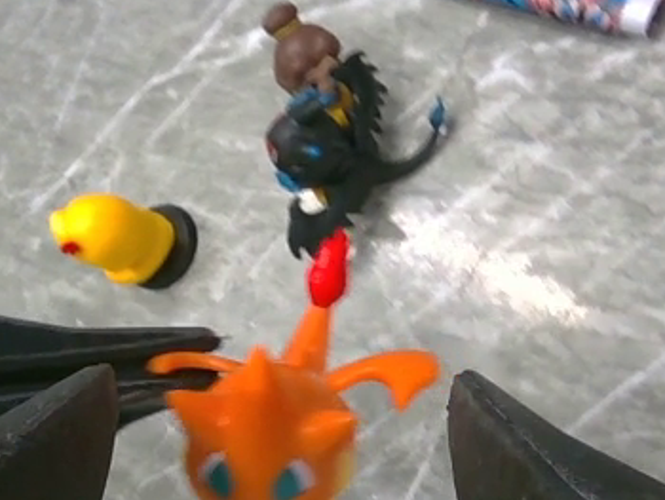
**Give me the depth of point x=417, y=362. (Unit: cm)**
19.0

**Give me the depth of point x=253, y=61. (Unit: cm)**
40.4

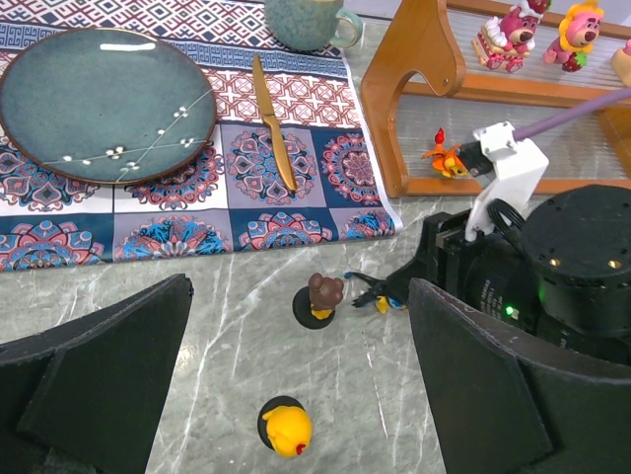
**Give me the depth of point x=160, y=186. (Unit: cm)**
41.4

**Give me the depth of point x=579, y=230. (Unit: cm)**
17.8

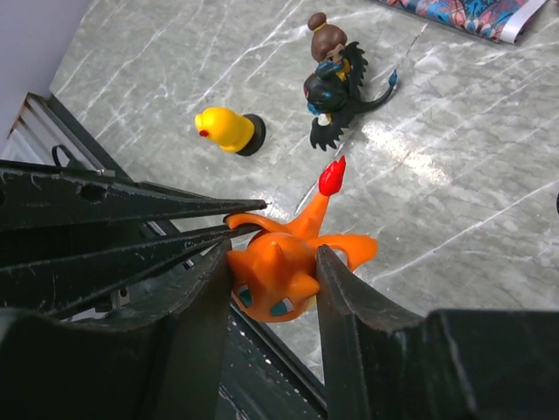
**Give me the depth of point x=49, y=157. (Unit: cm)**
54.4

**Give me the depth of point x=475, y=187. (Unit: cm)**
27.1

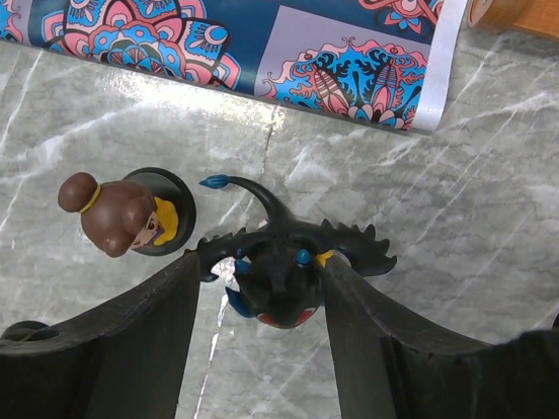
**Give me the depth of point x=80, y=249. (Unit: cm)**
21.6

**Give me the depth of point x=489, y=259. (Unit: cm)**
19.7

